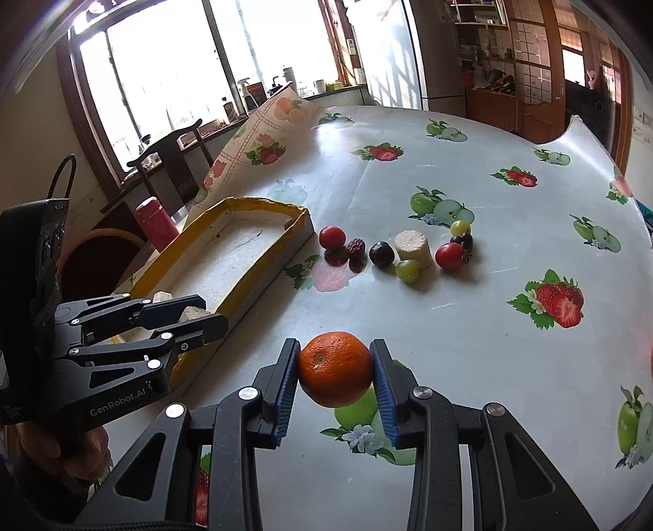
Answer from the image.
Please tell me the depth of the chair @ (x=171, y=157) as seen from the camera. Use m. The chair @ (x=171, y=157) sits about 0.987 m away.
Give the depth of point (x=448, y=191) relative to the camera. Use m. Estimated at 0.328 m.
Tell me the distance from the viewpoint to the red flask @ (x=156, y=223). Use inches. Looks like 17.4 in.
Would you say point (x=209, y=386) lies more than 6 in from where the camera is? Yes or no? yes
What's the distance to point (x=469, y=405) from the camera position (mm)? 146 mm from the camera.
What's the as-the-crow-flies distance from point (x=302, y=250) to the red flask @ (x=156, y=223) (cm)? I get 37.7 cm.
